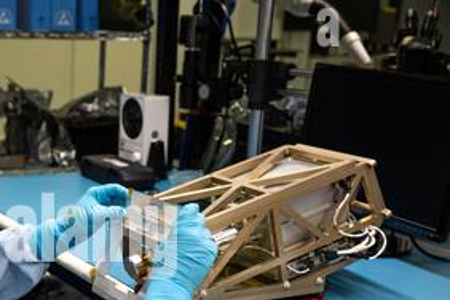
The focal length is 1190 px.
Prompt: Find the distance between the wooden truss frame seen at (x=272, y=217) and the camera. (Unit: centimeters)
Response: Roughly 196.4 cm.

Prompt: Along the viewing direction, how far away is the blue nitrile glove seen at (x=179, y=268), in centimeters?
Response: Approximately 183.3 cm.

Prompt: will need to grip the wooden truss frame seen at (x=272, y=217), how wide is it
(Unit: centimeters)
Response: 25.1 cm or so.

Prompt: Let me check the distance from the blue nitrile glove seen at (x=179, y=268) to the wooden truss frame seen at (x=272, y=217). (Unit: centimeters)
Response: Estimated: 22.5 cm.

